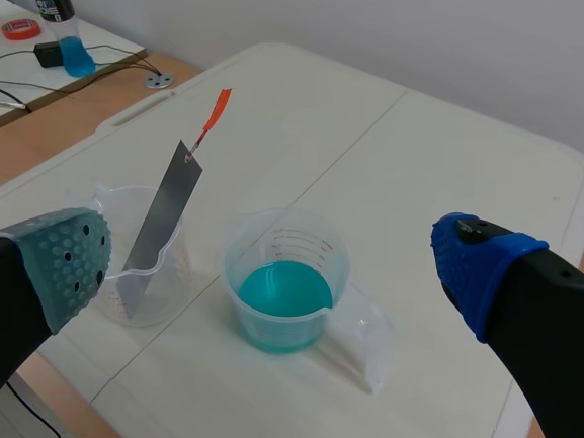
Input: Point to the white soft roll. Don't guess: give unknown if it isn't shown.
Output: unknown
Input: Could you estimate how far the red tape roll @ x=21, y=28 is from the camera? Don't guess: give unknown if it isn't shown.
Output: 43.9 inches
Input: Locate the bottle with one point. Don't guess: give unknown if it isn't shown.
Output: x=60, y=28
